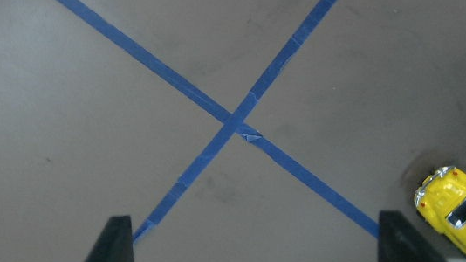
Figure out the distance from the fingertips to the yellow beetle car seen at <452, 202>. Don't use digits.
Twenty-one centimetres.
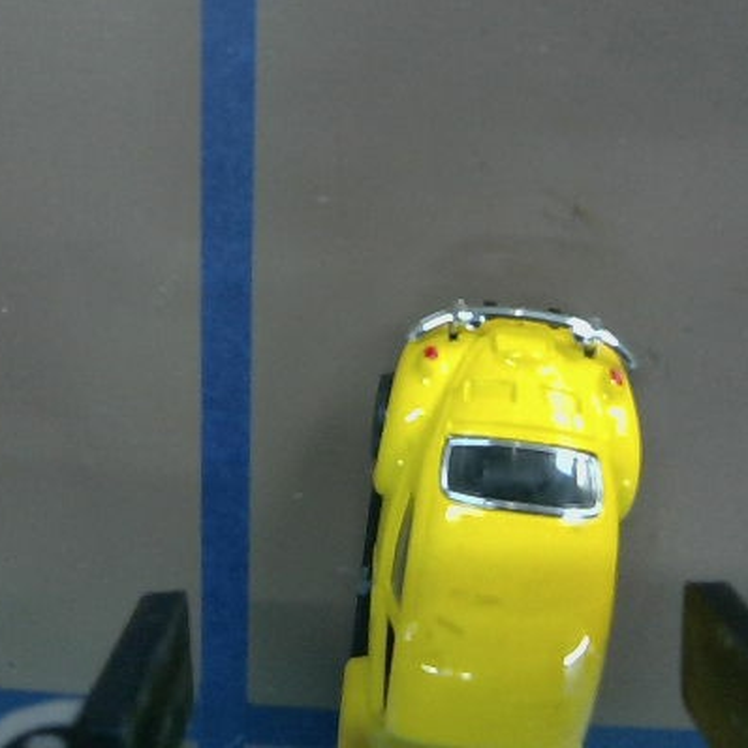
Figure out the distance from the fingertips to the yellow beetle car seen at <506, 418>. Don't use digits.
Four centimetres.
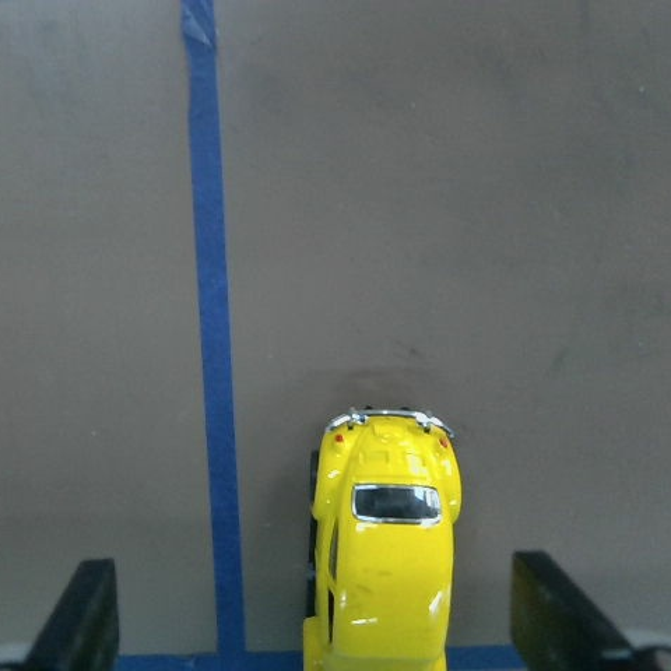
Figure out the distance from the fingertips to the yellow beetle car seen at <385, 464>. Don't use digits.
Five centimetres.
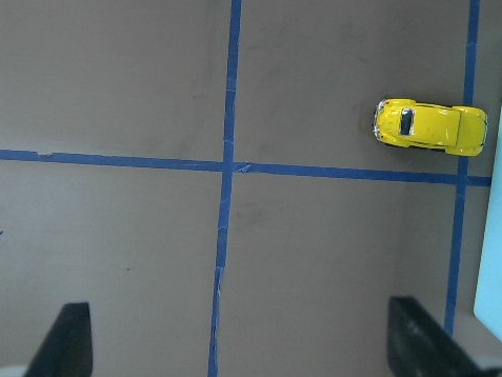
Figure out the distance from the fingertips to the yellow beetle car seen at <404, 122>. Don't use digits.
Thirty-five centimetres.
